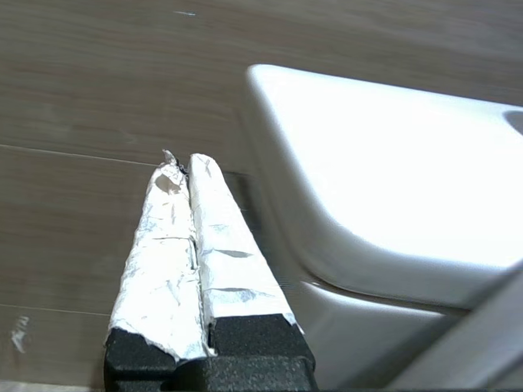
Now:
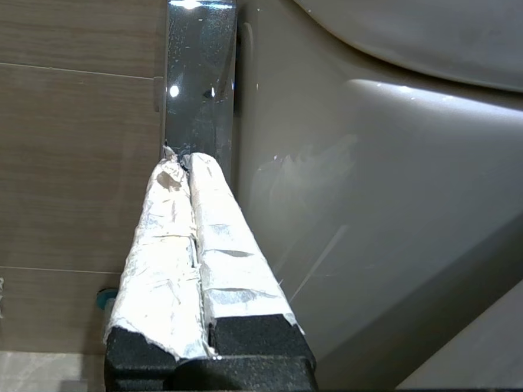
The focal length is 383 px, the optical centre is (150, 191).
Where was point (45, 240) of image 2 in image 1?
[68, 286]
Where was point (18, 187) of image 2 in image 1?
[52, 244]
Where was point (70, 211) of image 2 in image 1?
[92, 264]
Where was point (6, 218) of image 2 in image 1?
[38, 267]
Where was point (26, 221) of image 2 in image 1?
[54, 270]
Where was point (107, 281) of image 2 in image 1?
hidden
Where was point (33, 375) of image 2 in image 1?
out of view
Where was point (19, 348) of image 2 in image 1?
[32, 379]
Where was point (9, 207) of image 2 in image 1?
[42, 259]
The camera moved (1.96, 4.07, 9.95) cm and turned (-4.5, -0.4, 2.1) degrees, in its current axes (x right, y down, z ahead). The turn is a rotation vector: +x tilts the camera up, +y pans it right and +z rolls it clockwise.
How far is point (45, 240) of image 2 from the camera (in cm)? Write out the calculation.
Match in image 1: (68, 286)
Lens distortion: small
Corrected for the turn = (68, 286) rotated by (4.5, 0.4, -2.1) degrees = (75, 257)
Parallax in x = 75 − 45 = 30 px
Pixels from centre = 75 − 150 = -75 px
Depth = (focal length × move right − pixels from centre × move ahead) / parallax = (383 × 1.96 − (-75) × 9.95) / 30 = (750.68 − (-746.25)) / 30 = 1496.93 / 30 = 49.9 cm
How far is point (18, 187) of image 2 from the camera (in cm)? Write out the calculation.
Match in image 1: (52, 244)
Lens distortion: small
Corrected for the turn = (52, 244) rotated by (4.5, 0.4, -2.1) degrees = (57, 217)
Parallax in x = 57 − 18 = 39 px
Pixels from centre = 57 − 150 = -93 px
Depth = (focal length × move right − pixels from centre × move ahead) / parallax = (383 × 1.96 − (-93) × 9.95) / 39 = (750.68 − (-925.35)) / 39 = 1676.03 / 39 = 43.0 cm
